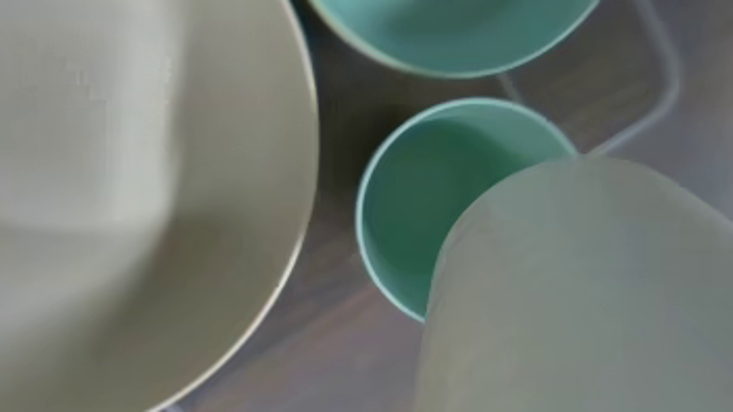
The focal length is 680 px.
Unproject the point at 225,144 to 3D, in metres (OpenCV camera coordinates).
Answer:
(-0.052, -0.023, 0.262)

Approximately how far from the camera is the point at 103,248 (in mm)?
266

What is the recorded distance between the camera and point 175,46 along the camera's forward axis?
0.855 ft

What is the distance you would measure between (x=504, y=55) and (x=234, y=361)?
17.9 cm

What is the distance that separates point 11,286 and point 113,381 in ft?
0.189

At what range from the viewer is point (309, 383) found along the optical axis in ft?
1.033

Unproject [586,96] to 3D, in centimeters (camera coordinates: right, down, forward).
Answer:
(10.1, -5.0, 30.8)

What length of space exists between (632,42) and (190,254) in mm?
214

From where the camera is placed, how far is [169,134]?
0.267 metres

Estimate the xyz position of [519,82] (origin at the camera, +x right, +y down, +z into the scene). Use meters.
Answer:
(0.069, -0.055, 0.303)

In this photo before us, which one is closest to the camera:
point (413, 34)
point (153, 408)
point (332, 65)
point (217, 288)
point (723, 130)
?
point (153, 408)

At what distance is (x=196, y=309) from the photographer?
24.9cm

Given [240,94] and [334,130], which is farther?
[334,130]

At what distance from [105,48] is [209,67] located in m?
0.039

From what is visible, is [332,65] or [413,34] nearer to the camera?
[413,34]

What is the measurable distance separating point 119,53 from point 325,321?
0.140 meters

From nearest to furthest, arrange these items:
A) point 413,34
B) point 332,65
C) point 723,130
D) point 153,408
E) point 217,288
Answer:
point 153,408
point 217,288
point 413,34
point 332,65
point 723,130

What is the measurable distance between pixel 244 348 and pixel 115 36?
0.461 feet

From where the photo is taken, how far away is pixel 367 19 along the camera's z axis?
0.880ft

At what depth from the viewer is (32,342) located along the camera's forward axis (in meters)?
0.254

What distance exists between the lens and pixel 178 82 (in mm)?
264

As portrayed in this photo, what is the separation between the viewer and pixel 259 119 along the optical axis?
0.823 feet
